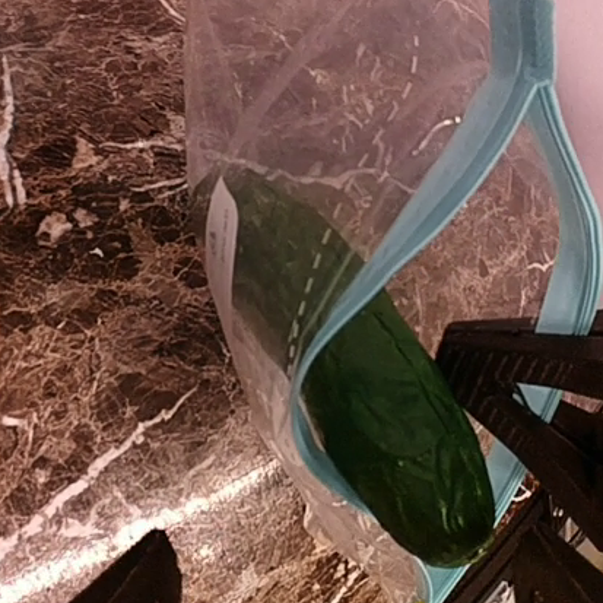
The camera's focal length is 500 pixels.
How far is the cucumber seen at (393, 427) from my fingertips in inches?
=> 1.2in
